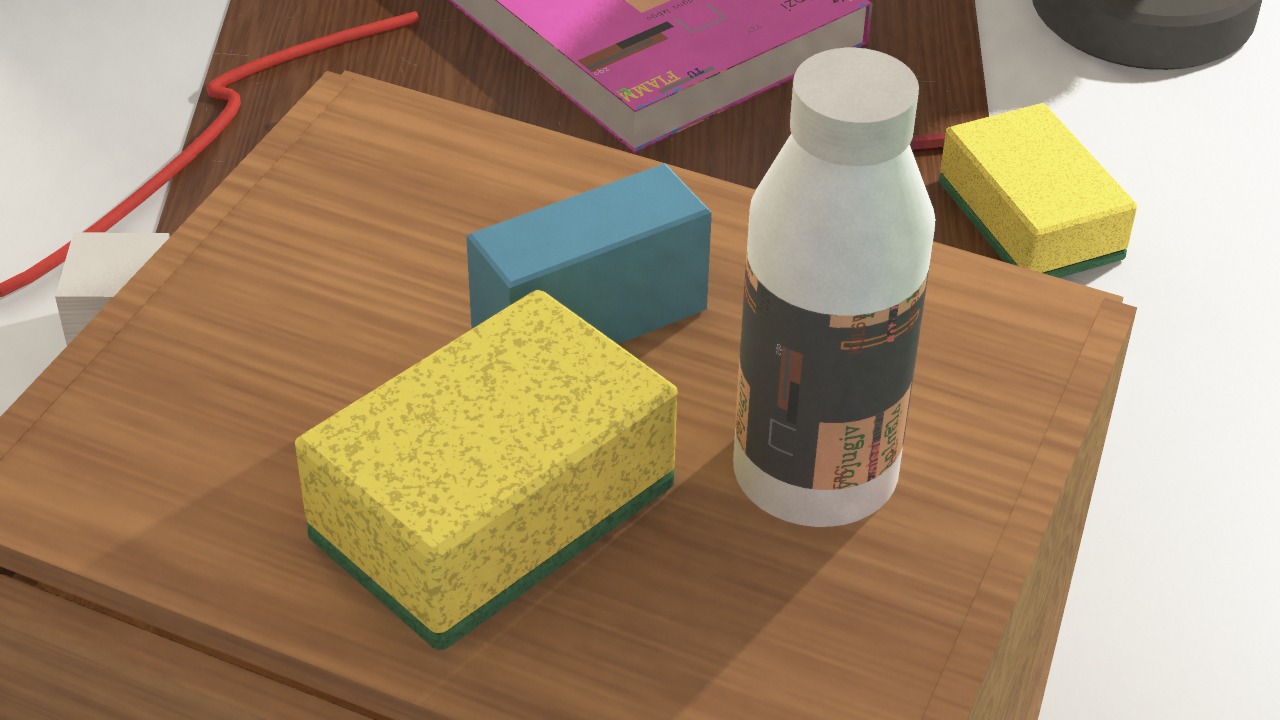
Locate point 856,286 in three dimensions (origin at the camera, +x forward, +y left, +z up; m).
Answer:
(0.518, -0.053, 0.018)

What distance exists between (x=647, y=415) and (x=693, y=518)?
0.129ft

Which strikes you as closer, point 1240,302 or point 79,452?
point 79,452

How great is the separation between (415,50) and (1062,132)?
0.352 m

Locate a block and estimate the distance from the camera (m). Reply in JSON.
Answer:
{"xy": [601, 256], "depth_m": 0.601}

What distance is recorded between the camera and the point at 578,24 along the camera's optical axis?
1.122 meters

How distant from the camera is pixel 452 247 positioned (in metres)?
0.661

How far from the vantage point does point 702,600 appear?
560 mm

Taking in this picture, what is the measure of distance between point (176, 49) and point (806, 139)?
717 mm

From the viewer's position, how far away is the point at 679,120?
1.099 metres

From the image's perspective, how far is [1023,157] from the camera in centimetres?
103.2

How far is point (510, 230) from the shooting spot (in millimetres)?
605

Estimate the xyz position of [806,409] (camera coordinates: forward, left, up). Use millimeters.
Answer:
(549, -43, -13)

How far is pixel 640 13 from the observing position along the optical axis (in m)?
1.130

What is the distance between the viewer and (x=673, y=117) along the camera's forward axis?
1094 mm

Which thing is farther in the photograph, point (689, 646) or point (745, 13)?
point (745, 13)

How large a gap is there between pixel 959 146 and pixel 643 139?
163 millimetres

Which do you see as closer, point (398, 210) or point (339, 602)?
point (339, 602)
